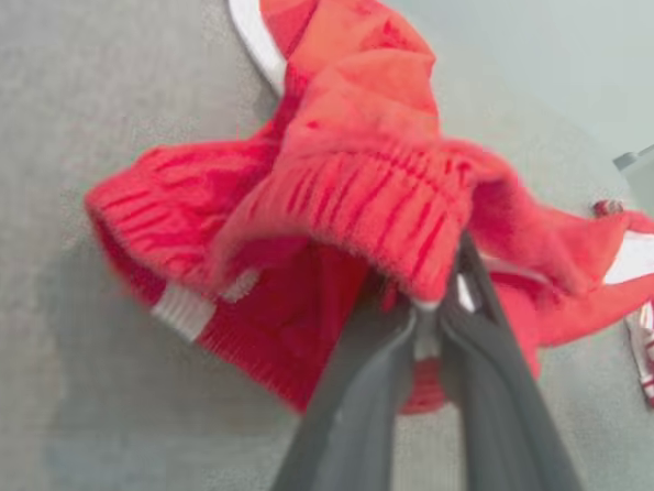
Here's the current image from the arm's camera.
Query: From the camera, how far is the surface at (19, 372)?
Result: 6.7 in
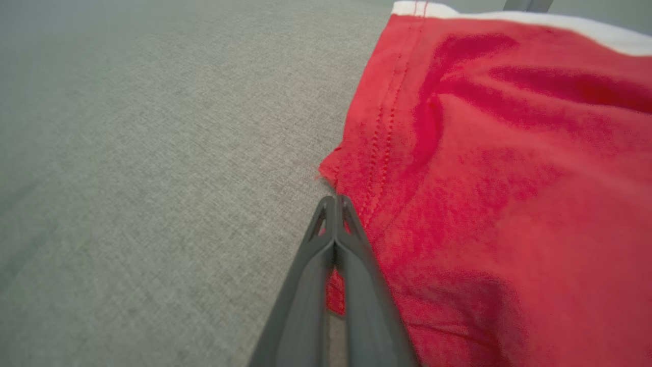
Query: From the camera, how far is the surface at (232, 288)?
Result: 4.1 in
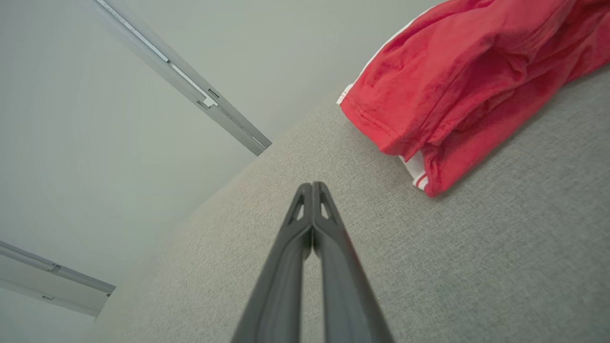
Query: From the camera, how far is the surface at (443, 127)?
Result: 6.3 in
